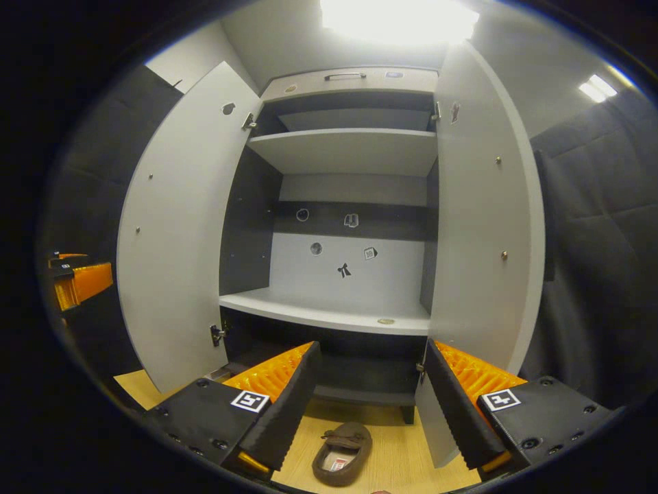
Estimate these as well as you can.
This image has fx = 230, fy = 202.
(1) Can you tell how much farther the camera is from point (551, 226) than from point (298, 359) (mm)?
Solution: 481
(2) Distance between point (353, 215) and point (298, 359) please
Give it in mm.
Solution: 610
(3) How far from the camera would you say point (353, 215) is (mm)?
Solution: 693
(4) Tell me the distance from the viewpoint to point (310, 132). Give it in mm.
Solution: 459
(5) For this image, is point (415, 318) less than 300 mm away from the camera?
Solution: No
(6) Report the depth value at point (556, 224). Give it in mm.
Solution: 571
